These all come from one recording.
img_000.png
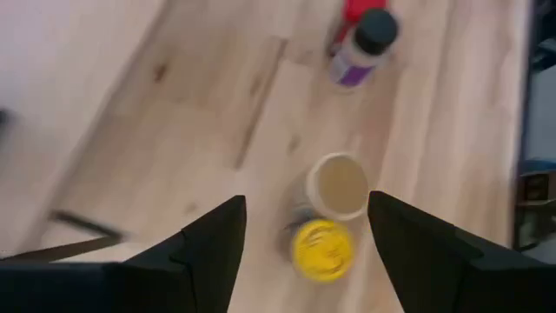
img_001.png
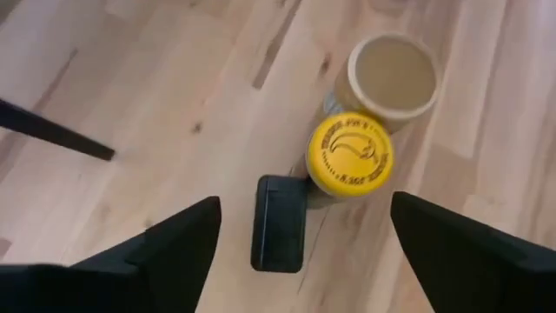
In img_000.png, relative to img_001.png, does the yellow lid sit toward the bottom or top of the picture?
bottom
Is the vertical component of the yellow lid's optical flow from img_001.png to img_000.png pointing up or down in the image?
down
